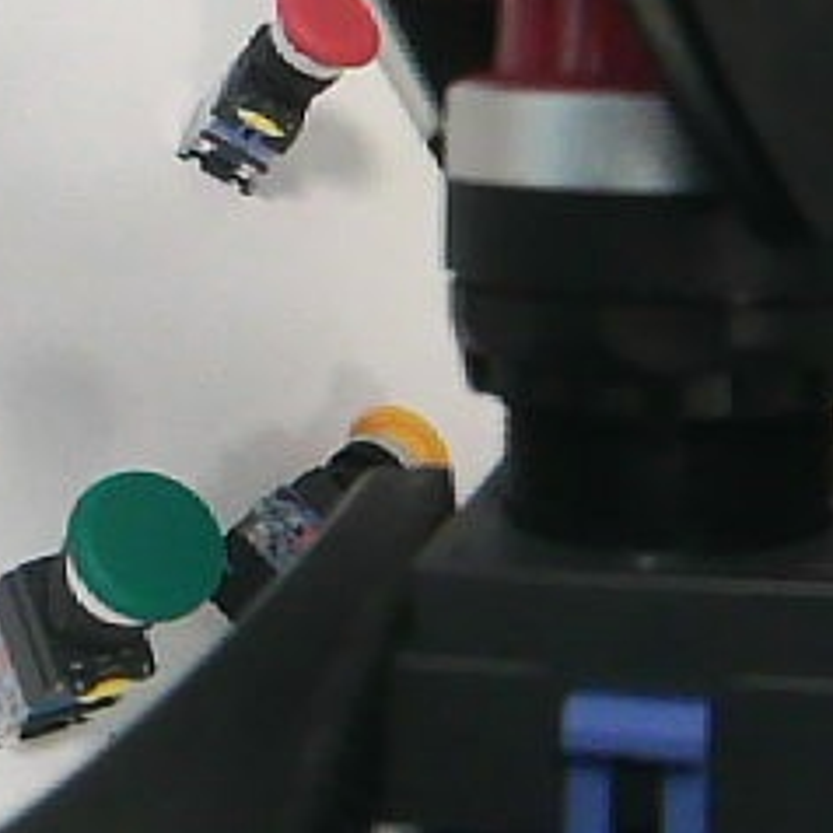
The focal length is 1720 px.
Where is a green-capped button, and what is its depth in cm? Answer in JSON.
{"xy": [141, 533], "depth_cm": 41.5}
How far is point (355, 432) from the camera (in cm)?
55.4
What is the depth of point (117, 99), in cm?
60.4
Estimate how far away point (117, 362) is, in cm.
53.8
